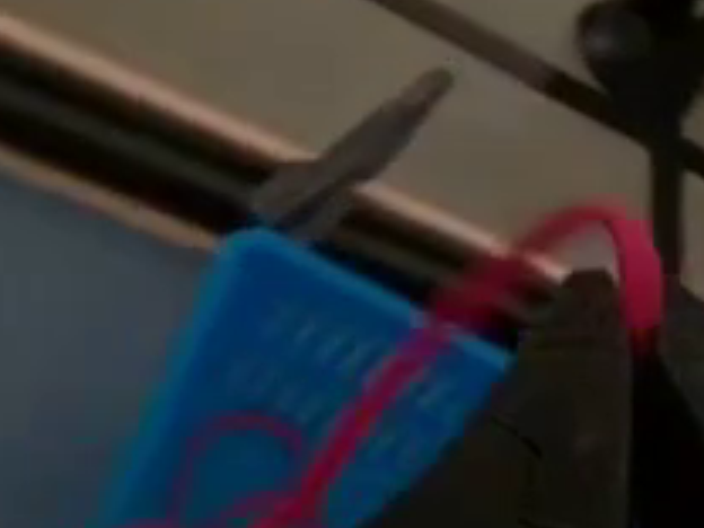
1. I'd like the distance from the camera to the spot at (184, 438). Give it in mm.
268 millimetres
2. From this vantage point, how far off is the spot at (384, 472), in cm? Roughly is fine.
30 centimetres
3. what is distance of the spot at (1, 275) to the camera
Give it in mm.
287 millimetres
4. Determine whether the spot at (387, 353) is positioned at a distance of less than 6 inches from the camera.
no
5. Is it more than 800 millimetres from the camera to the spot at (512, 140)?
yes
